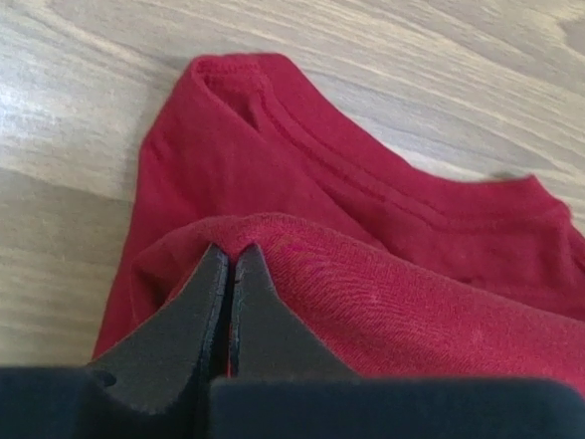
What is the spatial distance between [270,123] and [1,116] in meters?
0.104

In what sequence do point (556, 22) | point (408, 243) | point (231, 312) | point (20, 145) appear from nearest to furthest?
1. point (231, 312)
2. point (20, 145)
3. point (408, 243)
4. point (556, 22)

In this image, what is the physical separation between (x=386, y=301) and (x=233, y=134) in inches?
4.14

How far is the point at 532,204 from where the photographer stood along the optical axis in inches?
12.64

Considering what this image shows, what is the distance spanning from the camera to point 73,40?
23.9 centimetres

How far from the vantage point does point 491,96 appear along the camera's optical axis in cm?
31.7

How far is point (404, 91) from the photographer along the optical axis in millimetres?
298

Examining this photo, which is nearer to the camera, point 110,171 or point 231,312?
point 231,312

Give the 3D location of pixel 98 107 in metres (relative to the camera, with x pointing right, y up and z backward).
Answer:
(-0.075, 0.044, -0.246)

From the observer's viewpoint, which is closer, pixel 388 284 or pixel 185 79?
pixel 388 284

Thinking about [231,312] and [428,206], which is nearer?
[231,312]

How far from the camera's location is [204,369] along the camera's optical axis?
79 millimetres

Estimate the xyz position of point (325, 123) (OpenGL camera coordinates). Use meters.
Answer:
(0.014, 0.041, -0.277)

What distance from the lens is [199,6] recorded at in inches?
10.12

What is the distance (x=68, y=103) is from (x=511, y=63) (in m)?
0.212

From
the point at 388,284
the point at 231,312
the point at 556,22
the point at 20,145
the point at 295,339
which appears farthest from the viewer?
the point at 556,22

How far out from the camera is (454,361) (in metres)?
0.193

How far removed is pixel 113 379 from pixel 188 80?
0.192 metres

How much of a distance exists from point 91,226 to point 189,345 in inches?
6.82

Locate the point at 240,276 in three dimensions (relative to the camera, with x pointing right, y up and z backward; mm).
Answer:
(-10, -10, -121)

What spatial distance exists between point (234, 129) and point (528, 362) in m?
0.134

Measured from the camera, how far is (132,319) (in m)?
0.251

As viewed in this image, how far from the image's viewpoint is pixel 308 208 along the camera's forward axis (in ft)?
0.892
